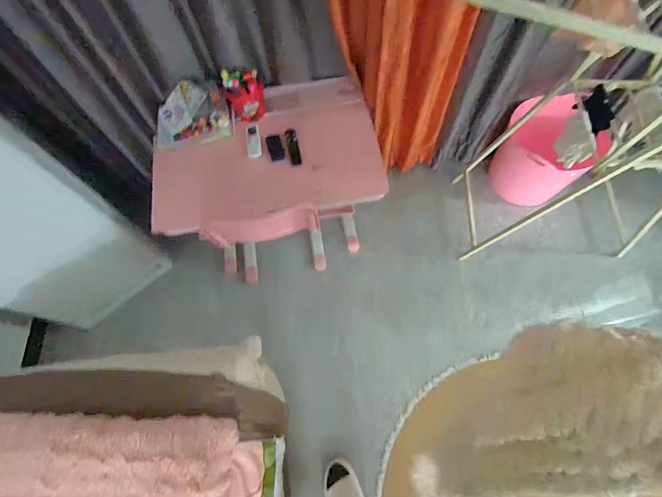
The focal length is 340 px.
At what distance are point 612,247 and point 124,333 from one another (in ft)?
8.287

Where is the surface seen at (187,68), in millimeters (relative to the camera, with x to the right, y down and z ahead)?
(-493, -620, 1181)

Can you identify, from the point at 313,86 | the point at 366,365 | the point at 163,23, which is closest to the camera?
the point at 163,23

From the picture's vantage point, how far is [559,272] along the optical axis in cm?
167.1

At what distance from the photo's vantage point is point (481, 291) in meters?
1.612

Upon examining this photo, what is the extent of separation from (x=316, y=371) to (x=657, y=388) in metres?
1.336

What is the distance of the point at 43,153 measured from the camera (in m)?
1.043

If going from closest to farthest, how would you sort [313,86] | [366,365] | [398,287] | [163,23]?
[163,23], [313,86], [366,365], [398,287]

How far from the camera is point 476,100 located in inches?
58.38

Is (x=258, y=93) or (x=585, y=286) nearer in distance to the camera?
(x=258, y=93)

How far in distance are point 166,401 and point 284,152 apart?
864mm

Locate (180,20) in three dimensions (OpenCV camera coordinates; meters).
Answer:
(-0.477, -0.724, 1.088)

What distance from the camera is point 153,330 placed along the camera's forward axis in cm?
163.8

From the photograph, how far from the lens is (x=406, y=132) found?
1627 mm

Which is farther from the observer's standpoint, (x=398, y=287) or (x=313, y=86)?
(x=398, y=287)

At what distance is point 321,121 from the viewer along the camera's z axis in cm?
125.9

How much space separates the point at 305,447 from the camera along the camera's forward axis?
4.736ft

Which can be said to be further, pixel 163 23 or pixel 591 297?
pixel 591 297

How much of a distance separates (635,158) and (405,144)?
0.886 m

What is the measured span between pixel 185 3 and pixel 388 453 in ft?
5.626

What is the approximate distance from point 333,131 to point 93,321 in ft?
4.242

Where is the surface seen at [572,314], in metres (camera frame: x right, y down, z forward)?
(1.090, 0.298, 1.549)

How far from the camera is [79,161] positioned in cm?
118.9
